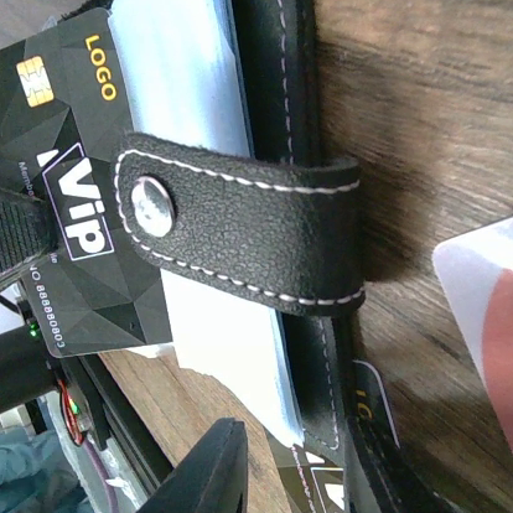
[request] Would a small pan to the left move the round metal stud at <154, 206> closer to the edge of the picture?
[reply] no
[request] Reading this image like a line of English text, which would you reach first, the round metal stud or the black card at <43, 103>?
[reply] the black card
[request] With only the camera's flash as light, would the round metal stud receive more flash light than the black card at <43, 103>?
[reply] yes
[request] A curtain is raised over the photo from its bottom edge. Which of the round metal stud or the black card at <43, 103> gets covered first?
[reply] the round metal stud
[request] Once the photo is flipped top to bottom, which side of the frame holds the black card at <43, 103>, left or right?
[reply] left
